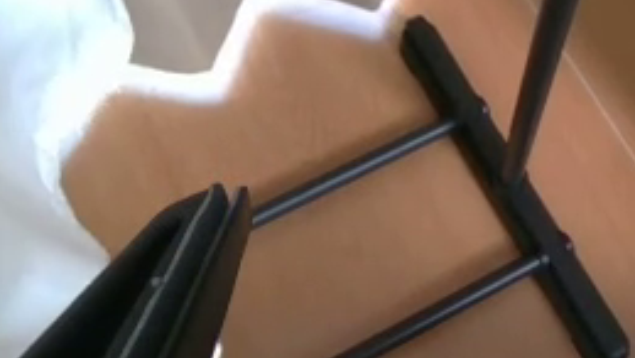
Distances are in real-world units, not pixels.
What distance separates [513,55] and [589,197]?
17.6 centimetres

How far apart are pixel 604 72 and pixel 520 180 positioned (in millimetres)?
186

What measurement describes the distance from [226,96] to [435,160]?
8.73 inches

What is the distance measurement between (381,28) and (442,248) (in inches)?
10.04

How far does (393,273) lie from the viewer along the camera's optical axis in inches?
29.71

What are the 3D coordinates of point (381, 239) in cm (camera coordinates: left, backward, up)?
(-6.4, -77.0, -5.8)

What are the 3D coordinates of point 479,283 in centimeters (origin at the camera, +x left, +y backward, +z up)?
(-15.0, -72.3, -9.6)

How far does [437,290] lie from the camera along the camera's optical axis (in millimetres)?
743

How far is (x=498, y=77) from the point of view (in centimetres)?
82.6

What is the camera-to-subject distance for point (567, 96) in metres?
0.808

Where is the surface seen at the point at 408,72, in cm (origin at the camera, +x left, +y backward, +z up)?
(-9.8, -84.4, 11.0)

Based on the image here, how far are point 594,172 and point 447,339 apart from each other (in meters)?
0.225

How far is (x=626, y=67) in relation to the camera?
0.815m

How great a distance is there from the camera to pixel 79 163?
83.2 centimetres

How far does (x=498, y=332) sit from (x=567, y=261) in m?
0.091

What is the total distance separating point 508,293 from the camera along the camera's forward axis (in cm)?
73.1

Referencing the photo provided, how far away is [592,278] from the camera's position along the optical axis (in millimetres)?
726

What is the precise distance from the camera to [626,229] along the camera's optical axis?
2.434ft
